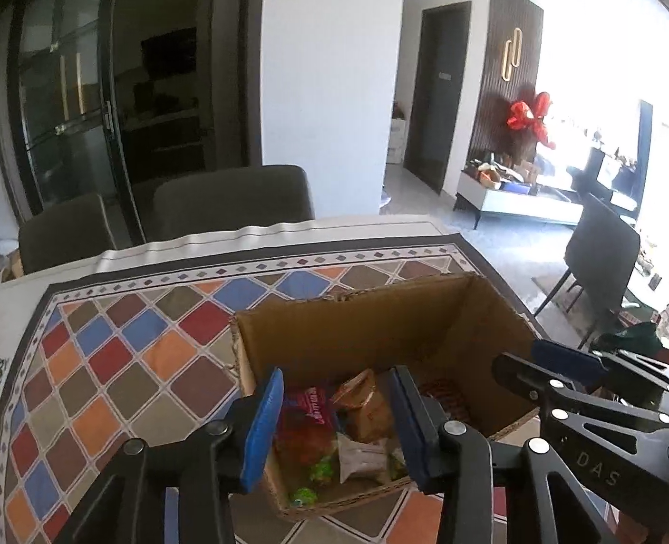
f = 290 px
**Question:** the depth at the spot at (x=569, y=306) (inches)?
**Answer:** About 59in

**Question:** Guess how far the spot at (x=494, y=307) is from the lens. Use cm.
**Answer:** About 25cm

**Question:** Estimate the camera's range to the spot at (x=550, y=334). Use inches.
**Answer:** About 54in

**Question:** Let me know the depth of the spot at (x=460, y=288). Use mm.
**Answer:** About 274mm

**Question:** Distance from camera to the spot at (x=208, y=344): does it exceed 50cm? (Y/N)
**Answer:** N

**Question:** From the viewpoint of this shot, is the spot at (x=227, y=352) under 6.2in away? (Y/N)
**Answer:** N

